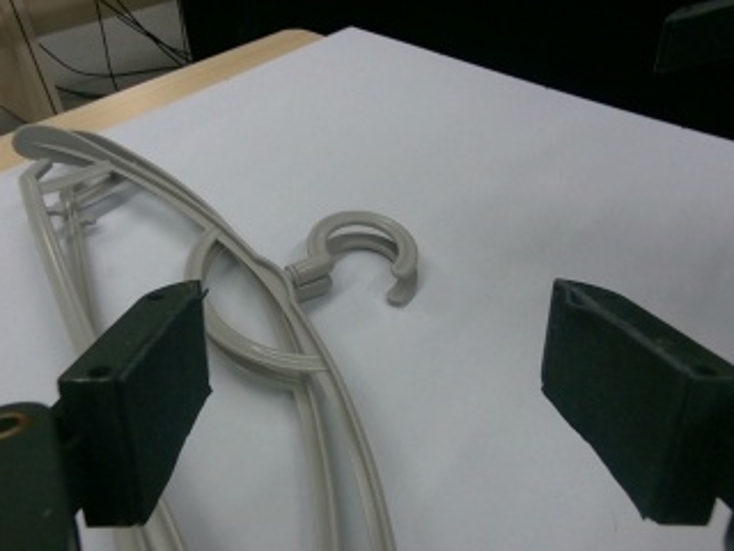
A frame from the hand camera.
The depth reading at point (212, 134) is 41.1 cm.
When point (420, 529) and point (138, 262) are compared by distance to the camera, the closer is point (420, 529).
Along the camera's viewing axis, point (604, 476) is 22.6 cm out.
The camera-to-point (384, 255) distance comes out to 31.8 cm.
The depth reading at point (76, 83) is 183.6 cm.
